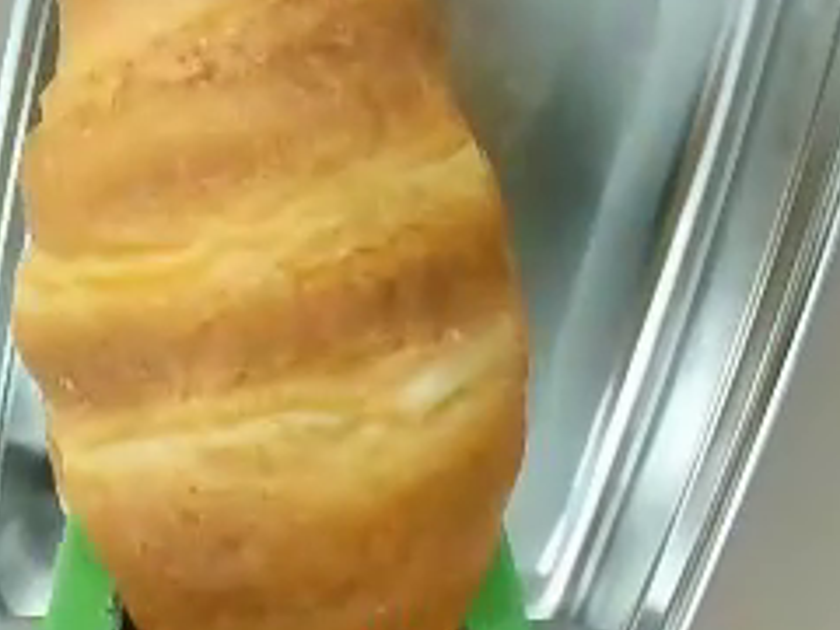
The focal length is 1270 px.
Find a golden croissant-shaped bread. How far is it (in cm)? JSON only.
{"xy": [271, 309], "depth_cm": 11.1}
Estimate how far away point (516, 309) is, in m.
0.122
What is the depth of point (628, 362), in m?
0.237
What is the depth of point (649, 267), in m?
0.233
